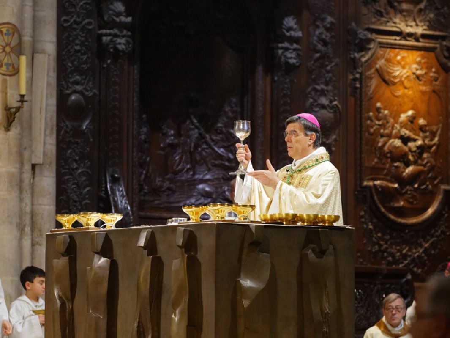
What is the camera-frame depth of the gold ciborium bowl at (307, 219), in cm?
825.0
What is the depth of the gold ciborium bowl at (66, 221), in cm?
1082.8
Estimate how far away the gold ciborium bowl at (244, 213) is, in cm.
835.9
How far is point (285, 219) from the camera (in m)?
8.195
